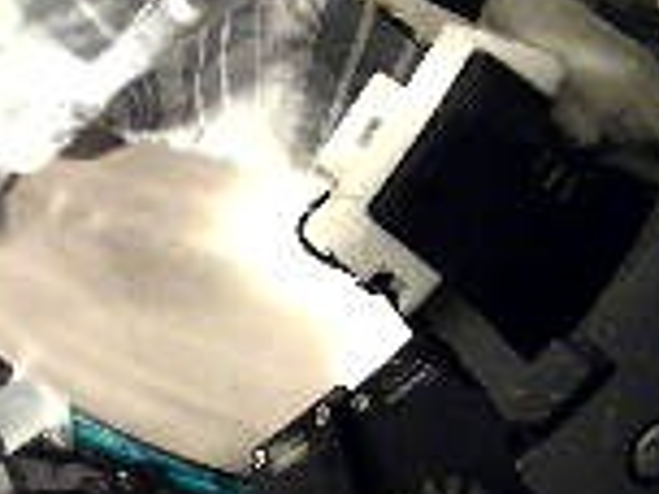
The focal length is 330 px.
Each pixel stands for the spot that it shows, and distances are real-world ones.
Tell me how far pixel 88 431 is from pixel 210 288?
0.423 meters

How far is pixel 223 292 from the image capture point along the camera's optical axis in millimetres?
244

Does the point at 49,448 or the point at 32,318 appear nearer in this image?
the point at 32,318

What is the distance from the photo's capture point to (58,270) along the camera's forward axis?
0.248 metres

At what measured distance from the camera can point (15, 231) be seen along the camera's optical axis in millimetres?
242

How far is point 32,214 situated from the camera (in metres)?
0.237

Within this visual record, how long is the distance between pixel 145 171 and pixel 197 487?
460 millimetres

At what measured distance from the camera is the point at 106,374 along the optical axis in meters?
0.269

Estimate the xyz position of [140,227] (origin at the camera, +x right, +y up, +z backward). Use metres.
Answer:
(-0.151, 0.013, -0.236)

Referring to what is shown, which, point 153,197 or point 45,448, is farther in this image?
point 45,448

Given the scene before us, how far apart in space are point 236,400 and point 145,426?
116 millimetres

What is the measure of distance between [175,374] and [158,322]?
2.04 inches

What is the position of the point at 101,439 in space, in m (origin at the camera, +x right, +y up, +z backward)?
(-0.335, -0.330, -0.403)

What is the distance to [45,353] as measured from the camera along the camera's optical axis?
271 millimetres

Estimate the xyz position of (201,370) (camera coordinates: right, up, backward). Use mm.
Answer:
(-103, -109, -260)

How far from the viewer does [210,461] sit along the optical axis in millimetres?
281

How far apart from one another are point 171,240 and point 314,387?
0.538ft

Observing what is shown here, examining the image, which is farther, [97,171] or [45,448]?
[45,448]

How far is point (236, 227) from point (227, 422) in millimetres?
179

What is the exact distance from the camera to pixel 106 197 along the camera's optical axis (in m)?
0.231

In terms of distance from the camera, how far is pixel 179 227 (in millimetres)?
234
